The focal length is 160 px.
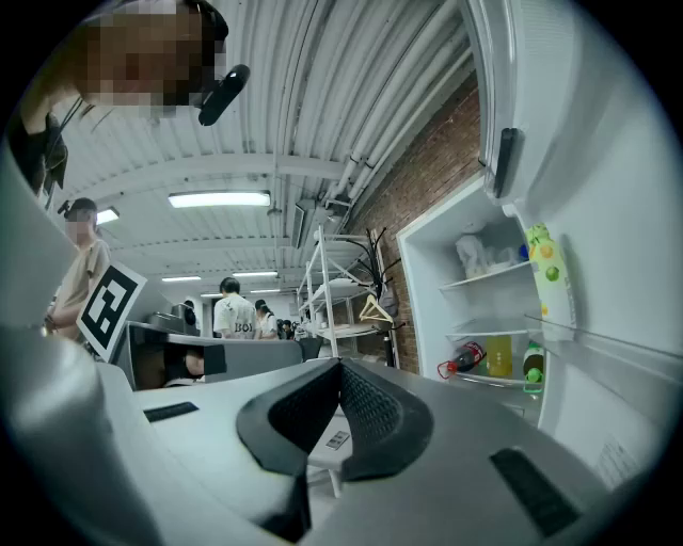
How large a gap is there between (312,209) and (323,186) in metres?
0.393

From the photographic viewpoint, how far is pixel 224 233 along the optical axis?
302.6 centimetres

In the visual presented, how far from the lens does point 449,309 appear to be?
2.144 ft

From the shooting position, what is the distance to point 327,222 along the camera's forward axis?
2390mm

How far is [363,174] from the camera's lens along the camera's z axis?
5.030 ft

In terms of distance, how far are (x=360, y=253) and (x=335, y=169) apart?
1102 mm

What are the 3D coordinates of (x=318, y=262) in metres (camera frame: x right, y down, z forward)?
(-0.308, -0.201, 2.146)

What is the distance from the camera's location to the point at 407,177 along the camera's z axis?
4.348ft

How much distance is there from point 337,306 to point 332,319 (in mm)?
1872

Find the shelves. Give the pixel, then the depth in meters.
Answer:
(489,326), 0.631 meters

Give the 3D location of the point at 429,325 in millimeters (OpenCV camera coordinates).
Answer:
(355, 194, 592)

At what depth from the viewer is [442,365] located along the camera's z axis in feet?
1.826

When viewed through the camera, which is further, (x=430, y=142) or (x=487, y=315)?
(x=430, y=142)

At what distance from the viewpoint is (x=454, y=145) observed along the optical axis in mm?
825

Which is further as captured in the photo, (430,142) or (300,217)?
(300,217)

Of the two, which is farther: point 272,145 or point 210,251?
point 210,251

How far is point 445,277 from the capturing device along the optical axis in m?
0.692

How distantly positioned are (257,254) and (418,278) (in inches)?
160.45
